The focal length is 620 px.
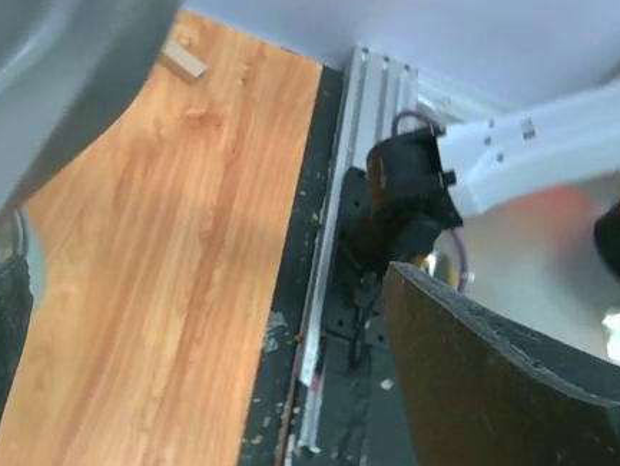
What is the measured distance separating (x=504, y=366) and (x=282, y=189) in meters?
0.547

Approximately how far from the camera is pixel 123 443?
449mm

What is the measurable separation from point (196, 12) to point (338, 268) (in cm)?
40.8

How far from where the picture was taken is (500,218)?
742 mm

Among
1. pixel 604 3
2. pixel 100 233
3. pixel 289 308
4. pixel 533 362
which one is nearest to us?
pixel 533 362

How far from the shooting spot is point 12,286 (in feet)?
0.412

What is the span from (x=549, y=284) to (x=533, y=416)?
66.7 centimetres

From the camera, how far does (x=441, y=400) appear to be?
0.392ft

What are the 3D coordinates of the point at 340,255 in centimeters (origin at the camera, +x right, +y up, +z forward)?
(2.6, -2.2, 61.4)

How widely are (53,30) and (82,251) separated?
328 millimetres

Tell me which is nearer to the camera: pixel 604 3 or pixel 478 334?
pixel 478 334

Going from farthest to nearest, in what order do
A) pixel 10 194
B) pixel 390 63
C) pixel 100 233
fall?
pixel 390 63, pixel 100 233, pixel 10 194

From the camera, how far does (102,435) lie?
0.445 metres

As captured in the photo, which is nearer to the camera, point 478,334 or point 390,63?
point 478,334

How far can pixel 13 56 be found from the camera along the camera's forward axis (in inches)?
8.55

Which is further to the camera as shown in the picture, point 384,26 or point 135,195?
point 384,26

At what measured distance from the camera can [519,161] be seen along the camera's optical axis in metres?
0.491

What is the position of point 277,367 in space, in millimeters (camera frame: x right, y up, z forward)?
(-30, -114, 537)

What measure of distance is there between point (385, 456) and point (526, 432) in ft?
1.532

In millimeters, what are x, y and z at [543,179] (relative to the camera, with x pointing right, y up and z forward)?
(174, 41, 500)

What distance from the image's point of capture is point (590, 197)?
0.831 meters

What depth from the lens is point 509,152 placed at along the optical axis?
1.628ft

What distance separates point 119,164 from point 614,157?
408mm
